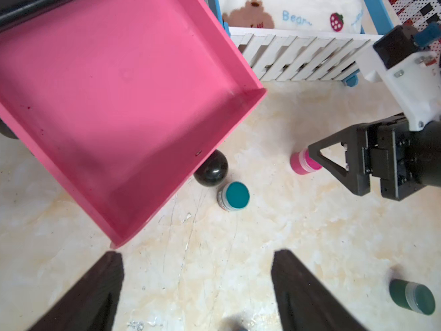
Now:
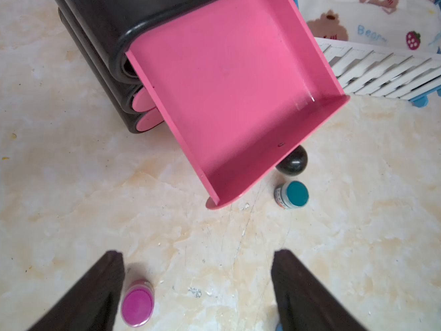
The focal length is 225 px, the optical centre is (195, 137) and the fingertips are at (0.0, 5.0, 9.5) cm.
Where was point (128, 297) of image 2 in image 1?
out of view
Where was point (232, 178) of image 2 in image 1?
[144, 201]
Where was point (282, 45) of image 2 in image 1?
[194, 39]
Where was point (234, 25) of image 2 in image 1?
[133, 22]
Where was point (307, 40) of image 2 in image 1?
[217, 32]
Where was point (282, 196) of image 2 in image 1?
[223, 199]
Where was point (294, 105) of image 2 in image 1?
[215, 104]
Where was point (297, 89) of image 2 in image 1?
[217, 86]
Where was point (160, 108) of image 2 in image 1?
[22, 136]
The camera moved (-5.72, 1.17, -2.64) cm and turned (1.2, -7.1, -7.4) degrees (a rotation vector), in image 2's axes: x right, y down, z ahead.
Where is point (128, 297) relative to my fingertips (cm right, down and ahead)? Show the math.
Same point in image 1: out of view, so can't triangulate
Estimated depth ≈ 22.8 cm
Right of the camera ≈ -6.9 cm
Down from the camera ≈ 15.3 cm
From the fingertips = (right, down, depth) − fingertips = (-6.9, 15.3, 22.8) − (0.0, 5.0, 9.5) = (-6.9, 10.3, 13.3) cm
Between the fingers? no
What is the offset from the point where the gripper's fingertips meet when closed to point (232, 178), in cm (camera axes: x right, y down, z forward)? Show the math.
Same point in image 1: (144, 201)
Lens distortion: small
With the camera's turn undone = (144, 201) rotated by (-1.2, 7.1, 7.4) degrees = (164, 199)
Parallax in x = 164 − 232 = -68 px
Pixels from centre = 164 − 195 = -31 px
Depth = (focal length × move right − pixels from centre × move ahead) / parallax = (225 × (-5.72) − (-31) × (-2.64)) / (-68) = (-1287 − 81.84) / (-68) = -1368.84 / (-68) = 20.1 cm
Right of the camera ≈ 3.3 cm
Down from the camera ≈ 3.5 cm
From the fingertips = (right, down, depth) − fingertips = (3.3, 3.5, 20.1) − (0.0, 5.0, 9.5) = (3.3, -1.5, 10.6) cm
Between the fingers? no
